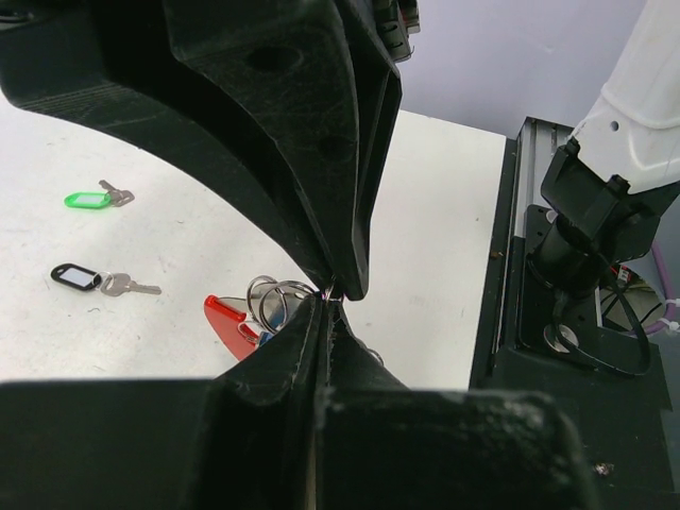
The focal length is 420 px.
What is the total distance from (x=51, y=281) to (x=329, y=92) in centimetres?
40.0

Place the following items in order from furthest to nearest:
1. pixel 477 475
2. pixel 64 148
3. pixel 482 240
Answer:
pixel 64 148, pixel 482 240, pixel 477 475

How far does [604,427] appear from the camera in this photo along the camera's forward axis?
32.2cm

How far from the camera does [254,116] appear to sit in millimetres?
78

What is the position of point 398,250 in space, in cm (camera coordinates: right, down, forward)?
(6.3, -1.0, 43.1)

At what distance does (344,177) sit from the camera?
0.102 metres

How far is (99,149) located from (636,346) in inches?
24.14

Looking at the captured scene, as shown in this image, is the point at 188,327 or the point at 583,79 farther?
the point at 583,79

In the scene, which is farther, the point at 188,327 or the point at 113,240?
the point at 113,240

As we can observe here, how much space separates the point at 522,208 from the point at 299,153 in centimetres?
45.4

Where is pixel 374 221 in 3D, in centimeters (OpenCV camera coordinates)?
(4.0, -4.2, 45.6)

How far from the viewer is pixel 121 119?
75 mm

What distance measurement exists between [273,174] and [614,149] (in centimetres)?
27.5

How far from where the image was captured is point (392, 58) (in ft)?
0.414

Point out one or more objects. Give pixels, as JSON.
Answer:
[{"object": "keyring", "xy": [226, 321]}]

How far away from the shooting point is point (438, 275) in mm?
414

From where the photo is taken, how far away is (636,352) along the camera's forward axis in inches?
14.54

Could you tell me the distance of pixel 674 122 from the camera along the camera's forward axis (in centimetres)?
25.1
